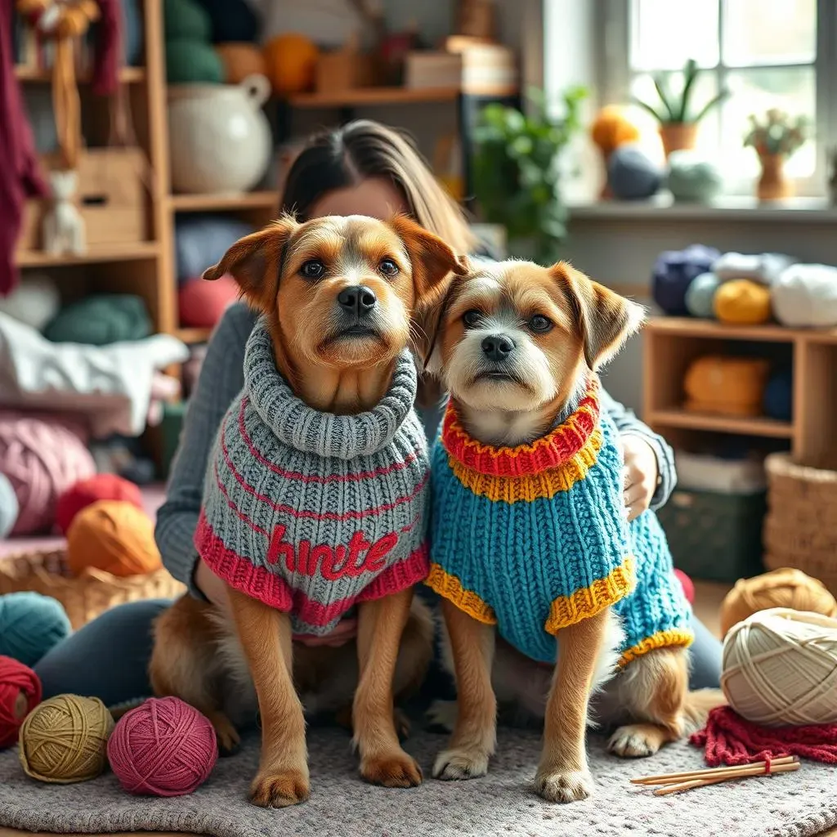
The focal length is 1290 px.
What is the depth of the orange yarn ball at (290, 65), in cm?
406.2
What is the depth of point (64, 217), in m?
3.523
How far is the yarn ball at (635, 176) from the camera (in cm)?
355.9
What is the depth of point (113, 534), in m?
2.600
